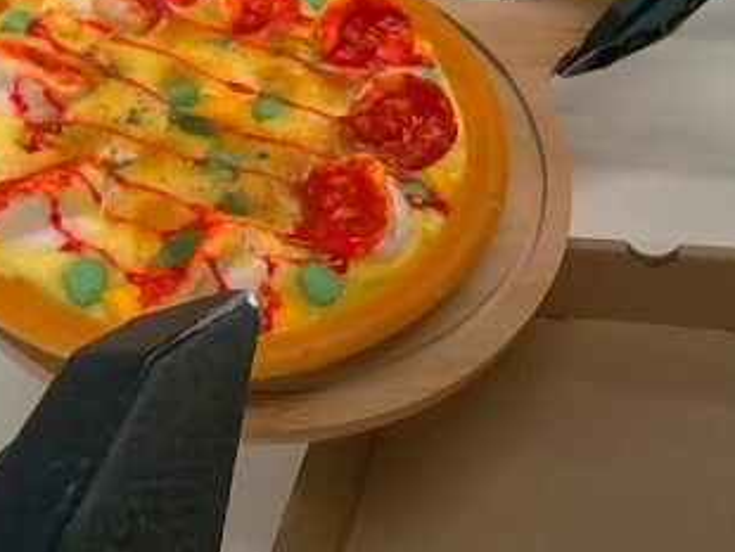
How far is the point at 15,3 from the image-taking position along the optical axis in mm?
286

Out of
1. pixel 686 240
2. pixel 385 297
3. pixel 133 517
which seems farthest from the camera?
pixel 686 240

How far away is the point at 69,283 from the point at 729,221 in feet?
0.773

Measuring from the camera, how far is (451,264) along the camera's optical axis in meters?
0.240

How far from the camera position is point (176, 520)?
0.079 meters

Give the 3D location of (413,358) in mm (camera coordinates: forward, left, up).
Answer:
(242, -12, -21)

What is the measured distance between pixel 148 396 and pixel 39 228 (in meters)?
0.183

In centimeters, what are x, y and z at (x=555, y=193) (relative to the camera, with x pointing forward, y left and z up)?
(26.9, -5.6, 2.4)

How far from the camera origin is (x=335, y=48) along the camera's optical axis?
0.280m

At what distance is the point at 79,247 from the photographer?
244 millimetres

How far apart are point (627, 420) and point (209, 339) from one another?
0.751 feet

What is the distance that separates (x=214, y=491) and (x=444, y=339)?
159mm

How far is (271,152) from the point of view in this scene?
0.260 m

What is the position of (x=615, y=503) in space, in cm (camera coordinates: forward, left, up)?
(27.6, -7.5, -6.9)

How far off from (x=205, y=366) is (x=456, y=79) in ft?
0.663

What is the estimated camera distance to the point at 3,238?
0.244 m

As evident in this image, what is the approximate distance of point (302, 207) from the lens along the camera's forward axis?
25.0cm

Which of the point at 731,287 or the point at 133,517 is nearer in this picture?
the point at 133,517

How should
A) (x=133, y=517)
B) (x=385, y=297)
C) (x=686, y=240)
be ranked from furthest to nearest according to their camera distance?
(x=686, y=240) → (x=385, y=297) → (x=133, y=517)

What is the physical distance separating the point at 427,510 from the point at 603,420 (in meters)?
0.062

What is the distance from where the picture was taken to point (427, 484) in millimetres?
293
